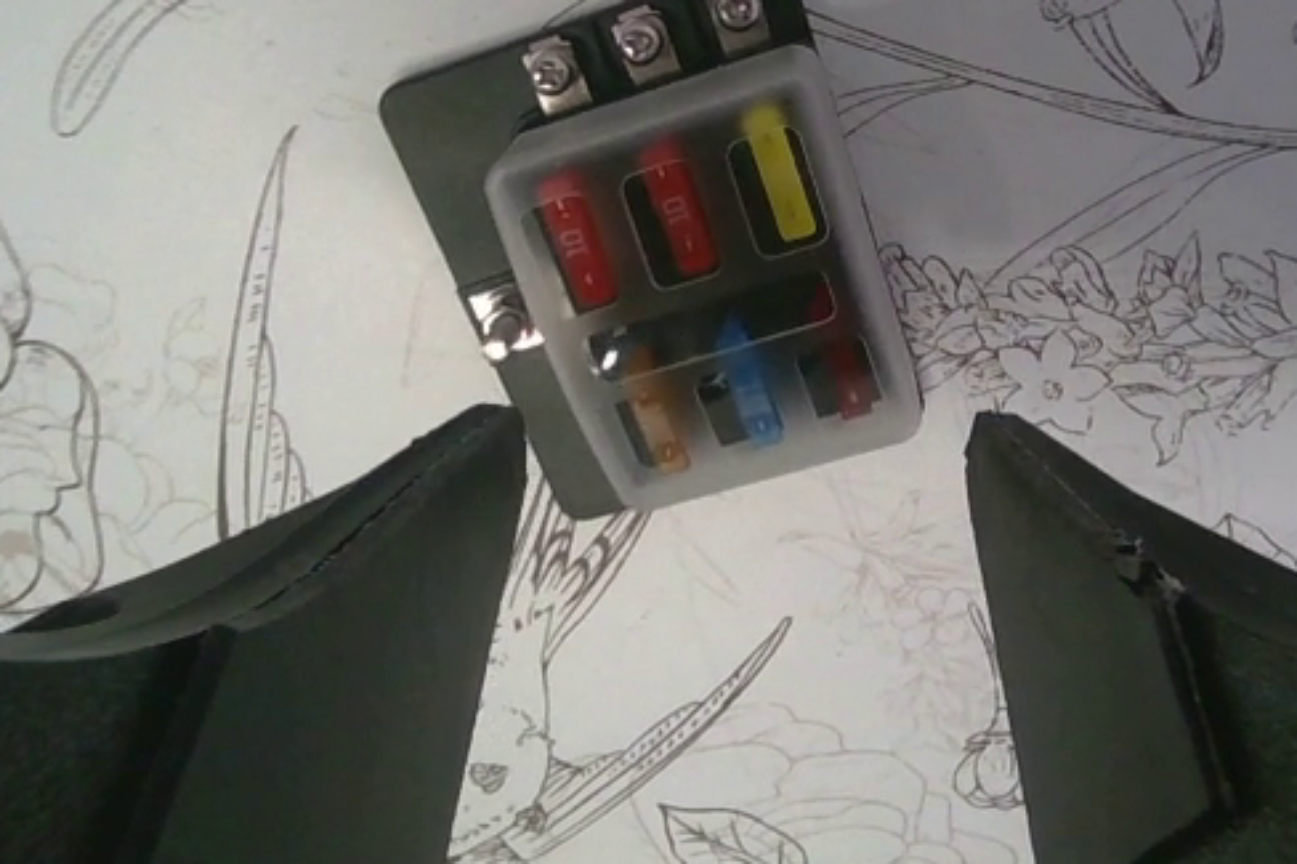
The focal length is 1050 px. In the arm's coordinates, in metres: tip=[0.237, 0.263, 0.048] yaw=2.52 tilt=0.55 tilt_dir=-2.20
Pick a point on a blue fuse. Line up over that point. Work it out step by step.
Blue fuse: pixel (748, 389)
Where the gripper would land: (723, 404)
Error right in the picture ≈ 0.005 m
Error up in the picture ≈ 0.002 m
Picture right, in the arm's axes = (cos(yaw), sin(yaw)) = (cos(2.52), sin(2.52)) = (-0.813, 0.582)
Picture up, in the arm's axes = (-sin(yaw), cos(yaw)) = (-0.582, -0.813)
Move = error right × picture right + error up × picture up = 0.005 × (-0.813, 0.582) + 0.002 × (-0.582, -0.813) = (-0.005, 0.001) m
New position = tip + move = (0.237, 0.263) + (-0.005, 0.001) = (0.232, 0.264) m
Length of the move = √((-0.005)² + 0.001²) = 0.005 m
Lined up already (within 0.02 m)? 0.005 < 0.02, so yes
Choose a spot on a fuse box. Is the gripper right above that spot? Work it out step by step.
Fuse box: pixel (636, 184)
Where the gripper would land: (723, 404)
Error right in the picture ≈ -0.012 m
Error up in the picture ≈ 0.033 m
Picture right, in the arm's axes = (cos(yaw), sin(yaw)) = (cos(2.52), sin(2.52)) = (-0.813, 0.582)
Picture up, in the arm's axes = (-sin(yaw), cos(yaw)) = (-0.582, -0.813)
Move = error right × picture right + error up × picture up = -0.012 × (-0.813, 0.582) + 0.033 × (-0.582, -0.813) = (-0.009, -0.034) m
New position = tip + move = (0.237, 0.263) + (-0.009, -0.034) = (0.228, 0.229) m
Length of the move = √((-0.009)² + (-0.034)²) = 0.035 m
Lined up (within 0.02 m)? 0.035 ≥ 0.02, so no
